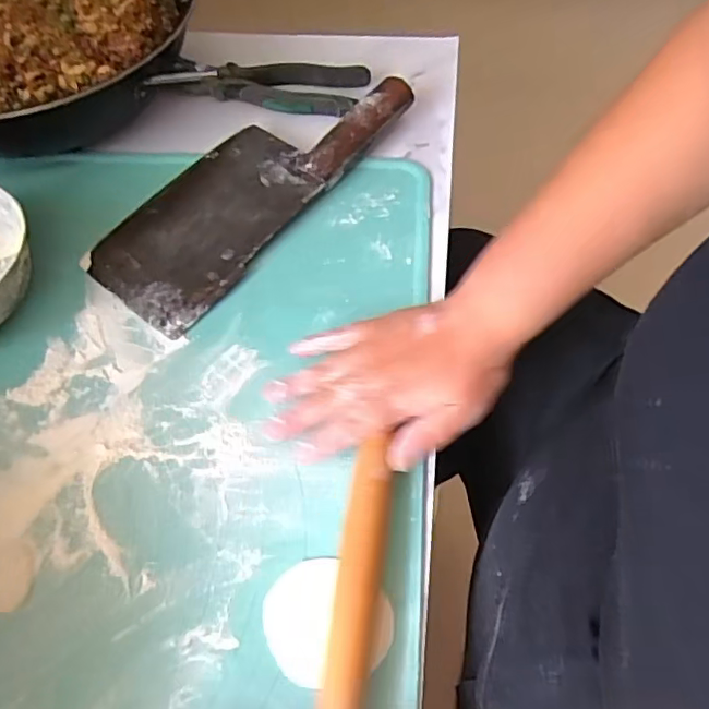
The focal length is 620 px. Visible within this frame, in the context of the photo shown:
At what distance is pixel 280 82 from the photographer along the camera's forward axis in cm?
58.9

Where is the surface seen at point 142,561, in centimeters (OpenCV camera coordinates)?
(-12.4, 12.1, 36.1)

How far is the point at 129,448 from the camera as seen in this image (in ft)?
1.30

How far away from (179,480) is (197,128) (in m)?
0.34

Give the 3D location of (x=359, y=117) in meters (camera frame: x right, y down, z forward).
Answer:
(0.004, -0.197, 0.513)

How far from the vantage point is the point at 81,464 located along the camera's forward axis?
392mm

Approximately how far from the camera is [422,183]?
513 mm

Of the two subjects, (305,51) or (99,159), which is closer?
(99,159)

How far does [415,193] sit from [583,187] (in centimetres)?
17.7

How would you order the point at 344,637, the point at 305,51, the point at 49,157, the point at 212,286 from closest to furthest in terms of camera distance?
the point at 344,637, the point at 212,286, the point at 49,157, the point at 305,51

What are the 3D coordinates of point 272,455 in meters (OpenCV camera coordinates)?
(-0.052, 0.064, 0.393)

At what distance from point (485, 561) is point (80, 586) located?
23.4cm

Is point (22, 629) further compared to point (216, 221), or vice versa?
point (216, 221)

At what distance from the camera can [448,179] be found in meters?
0.52

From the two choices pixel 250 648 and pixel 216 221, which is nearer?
pixel 250 648

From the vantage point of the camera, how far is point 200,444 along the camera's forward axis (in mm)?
398

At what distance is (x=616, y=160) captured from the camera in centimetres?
34.4

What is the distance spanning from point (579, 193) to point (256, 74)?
1.172 ft

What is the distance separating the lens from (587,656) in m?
0.24

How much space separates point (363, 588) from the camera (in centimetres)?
33.6

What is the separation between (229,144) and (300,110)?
0.08 metres

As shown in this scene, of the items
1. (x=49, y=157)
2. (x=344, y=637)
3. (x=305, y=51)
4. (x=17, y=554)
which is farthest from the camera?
(x=305, y=51)

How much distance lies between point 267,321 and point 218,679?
0.23 metres
